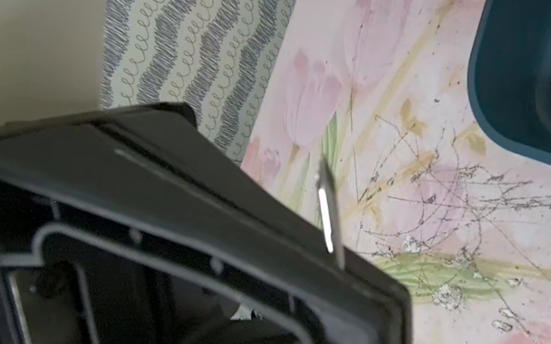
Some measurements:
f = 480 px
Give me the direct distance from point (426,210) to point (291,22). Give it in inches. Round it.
roughly 12 in
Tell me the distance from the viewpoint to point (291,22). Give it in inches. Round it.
roughly 23 in
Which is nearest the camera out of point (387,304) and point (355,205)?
point (387,304)
